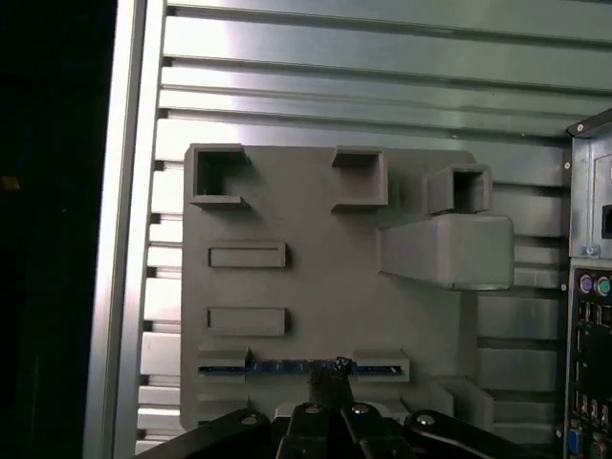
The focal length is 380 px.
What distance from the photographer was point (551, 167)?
292 millimetres

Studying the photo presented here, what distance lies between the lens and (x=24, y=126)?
105.2 centimetres

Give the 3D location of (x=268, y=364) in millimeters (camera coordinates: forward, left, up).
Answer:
(261, 25, -90)

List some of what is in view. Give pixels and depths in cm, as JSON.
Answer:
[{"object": "grey fixture plate", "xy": [316, 287], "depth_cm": 27.6}]

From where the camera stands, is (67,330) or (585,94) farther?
(67,330)

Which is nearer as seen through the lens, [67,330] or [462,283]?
[462,283]

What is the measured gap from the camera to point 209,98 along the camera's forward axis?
28.5cm

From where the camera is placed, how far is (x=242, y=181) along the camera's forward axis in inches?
10.89

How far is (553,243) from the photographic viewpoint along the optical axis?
11.49 inches

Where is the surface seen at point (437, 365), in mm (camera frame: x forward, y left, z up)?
(278, -98, -97)

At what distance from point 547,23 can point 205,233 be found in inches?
12.26

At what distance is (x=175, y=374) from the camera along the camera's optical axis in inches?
10.86

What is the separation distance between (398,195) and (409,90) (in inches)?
3.28

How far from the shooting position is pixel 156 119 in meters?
0.283

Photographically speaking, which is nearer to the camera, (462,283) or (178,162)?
(462,283)

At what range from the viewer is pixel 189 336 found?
0.890ft

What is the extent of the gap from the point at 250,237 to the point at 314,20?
0.175 meters

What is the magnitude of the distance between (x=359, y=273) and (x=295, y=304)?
0.170 feet
